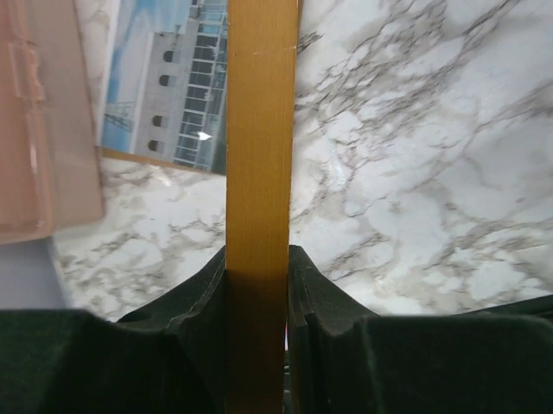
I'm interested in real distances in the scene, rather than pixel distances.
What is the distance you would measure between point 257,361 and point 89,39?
0.621 metres

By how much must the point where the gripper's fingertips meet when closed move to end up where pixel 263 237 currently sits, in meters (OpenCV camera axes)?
(0.002, -0.010, -0.043)

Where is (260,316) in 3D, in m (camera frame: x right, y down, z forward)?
(-0.006, 0.034, 0.108)

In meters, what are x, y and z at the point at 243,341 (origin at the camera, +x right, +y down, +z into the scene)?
(-0.011, 0.042, 0.109)

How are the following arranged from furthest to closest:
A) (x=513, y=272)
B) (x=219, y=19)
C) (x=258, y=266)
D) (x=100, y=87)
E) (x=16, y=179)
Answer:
(x=100, y=87) > (x=219, y=19) > (x=16, y=179) > (x=513, y=272) > (x=258, y=266)

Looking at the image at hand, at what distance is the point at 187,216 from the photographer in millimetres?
503

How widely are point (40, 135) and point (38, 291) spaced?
31.1 cm

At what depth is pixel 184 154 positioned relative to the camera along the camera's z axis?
0.493 meters

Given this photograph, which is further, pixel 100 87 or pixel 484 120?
pixel 100 87

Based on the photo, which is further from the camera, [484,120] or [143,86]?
[143,86]

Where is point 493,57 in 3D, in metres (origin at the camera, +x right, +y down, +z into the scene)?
(0.236, -0.169, 0.367)

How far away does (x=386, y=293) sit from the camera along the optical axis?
1.373 feet

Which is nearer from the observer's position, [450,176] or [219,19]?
[450,176]

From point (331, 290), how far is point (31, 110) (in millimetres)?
503

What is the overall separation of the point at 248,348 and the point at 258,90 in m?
0.080

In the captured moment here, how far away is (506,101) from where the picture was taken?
365 mm

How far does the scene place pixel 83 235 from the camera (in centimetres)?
57.2

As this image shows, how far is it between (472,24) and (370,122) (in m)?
0.148

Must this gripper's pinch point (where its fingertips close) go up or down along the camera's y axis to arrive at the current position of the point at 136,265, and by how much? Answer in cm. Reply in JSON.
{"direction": "down", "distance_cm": 6.8}

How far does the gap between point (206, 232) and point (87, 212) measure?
0.191 metres

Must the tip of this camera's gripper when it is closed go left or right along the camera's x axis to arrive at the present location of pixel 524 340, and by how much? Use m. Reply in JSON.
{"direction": "right", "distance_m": 0.030}

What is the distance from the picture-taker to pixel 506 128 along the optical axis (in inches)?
14.44

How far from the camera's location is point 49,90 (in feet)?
1.516

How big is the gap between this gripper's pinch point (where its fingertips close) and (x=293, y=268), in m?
0.039

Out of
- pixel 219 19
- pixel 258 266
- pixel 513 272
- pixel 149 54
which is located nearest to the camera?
pixel 258 266

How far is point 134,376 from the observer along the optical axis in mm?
43

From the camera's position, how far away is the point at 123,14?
0.515 meters
